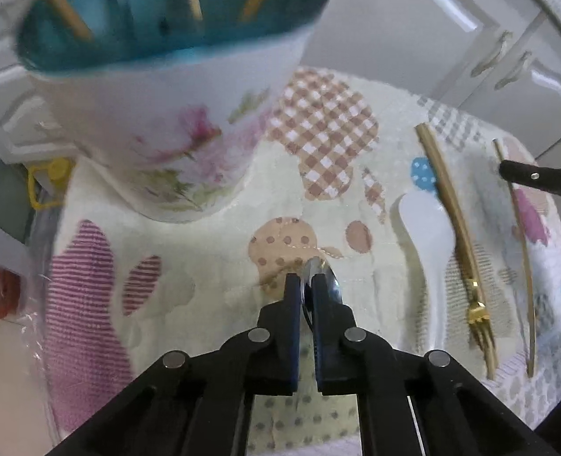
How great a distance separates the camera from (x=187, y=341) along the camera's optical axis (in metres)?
0.13

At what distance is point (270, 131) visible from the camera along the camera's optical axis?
18.8 cm

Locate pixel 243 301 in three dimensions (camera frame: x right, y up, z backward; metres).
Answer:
(-0.020, -0.039, -0.140)

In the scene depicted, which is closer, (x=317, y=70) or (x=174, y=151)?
(x=174, y=151)

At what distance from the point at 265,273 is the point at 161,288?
0.191 feet

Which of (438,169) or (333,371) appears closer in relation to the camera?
(333,371)

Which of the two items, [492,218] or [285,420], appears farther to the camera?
[492,218]

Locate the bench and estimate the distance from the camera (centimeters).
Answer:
(201, 248), 14.7 centimeters

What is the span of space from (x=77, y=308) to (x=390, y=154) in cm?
24.8

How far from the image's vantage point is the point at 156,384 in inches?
2.41

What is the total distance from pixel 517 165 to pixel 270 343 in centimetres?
24.1

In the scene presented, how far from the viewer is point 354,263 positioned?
0.529 feet

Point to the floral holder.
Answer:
(166, 115)

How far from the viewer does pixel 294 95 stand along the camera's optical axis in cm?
20.7

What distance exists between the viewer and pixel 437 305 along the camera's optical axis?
0.525 feet

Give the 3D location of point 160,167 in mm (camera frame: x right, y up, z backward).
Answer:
(-43, 21, -89)

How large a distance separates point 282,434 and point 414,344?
0.10 metres

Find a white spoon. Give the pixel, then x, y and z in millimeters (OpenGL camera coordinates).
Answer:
(428,239), at (107, -9, -177)

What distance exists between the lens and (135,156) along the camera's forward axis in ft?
0.26

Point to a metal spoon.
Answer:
(334,286)

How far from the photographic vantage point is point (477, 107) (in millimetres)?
375
